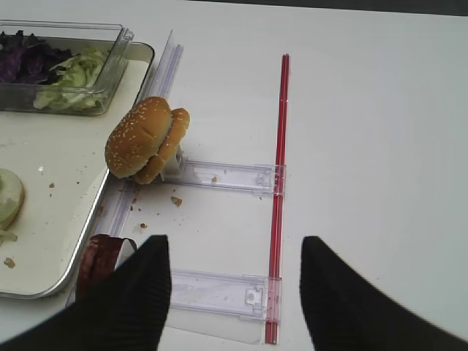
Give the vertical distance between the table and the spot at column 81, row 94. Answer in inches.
1.3
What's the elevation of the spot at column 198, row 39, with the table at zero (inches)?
0.0
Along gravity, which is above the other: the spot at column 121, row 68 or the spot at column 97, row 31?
spot at column 97, row 31
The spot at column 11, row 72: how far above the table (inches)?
1.5
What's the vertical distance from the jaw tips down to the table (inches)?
8.8
